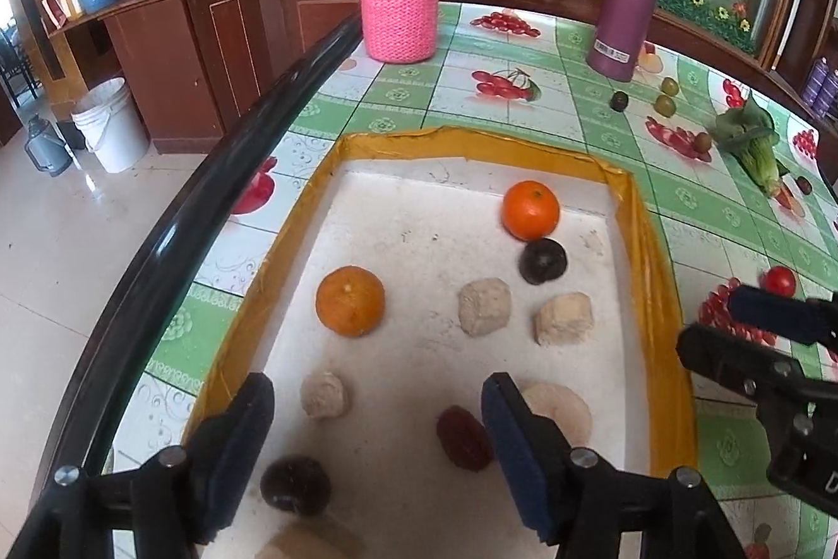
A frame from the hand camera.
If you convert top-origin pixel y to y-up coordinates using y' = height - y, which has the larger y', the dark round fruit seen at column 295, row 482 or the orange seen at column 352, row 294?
the orange
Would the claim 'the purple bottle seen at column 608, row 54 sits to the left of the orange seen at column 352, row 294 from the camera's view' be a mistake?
yes
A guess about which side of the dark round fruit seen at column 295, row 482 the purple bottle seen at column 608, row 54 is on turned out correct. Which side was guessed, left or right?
right
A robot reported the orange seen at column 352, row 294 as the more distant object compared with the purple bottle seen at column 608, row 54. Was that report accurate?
no
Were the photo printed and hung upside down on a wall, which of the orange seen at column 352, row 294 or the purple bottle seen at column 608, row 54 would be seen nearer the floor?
the purple bottle
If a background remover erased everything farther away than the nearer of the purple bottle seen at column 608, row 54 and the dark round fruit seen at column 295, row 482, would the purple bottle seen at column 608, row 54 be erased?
yes
